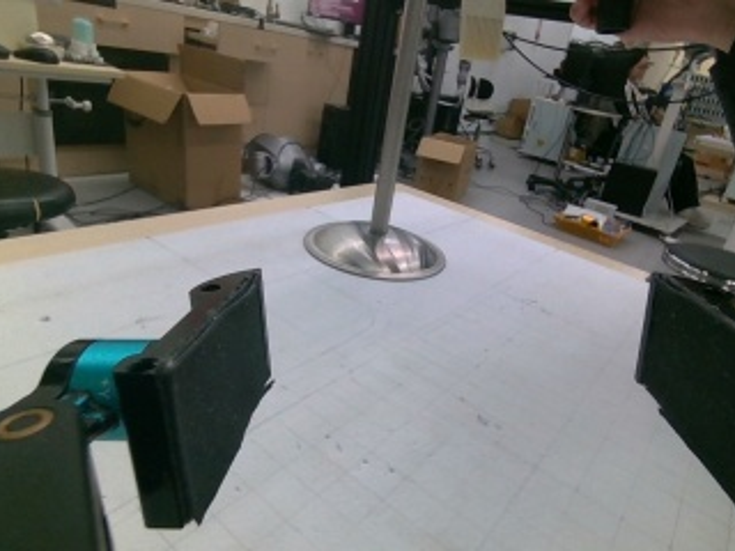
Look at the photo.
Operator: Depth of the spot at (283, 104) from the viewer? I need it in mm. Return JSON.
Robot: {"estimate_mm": 3066}
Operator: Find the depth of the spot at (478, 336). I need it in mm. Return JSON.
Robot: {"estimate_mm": 391}
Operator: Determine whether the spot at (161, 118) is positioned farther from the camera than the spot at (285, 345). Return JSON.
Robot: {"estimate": true}
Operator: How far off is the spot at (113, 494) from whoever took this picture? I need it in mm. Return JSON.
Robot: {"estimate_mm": 223}
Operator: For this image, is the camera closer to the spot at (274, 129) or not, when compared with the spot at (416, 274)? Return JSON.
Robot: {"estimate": false}
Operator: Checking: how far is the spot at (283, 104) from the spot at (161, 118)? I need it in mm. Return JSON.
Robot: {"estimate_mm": 1069}
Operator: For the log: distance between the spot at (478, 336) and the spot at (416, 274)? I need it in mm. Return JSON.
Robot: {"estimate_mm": 109}
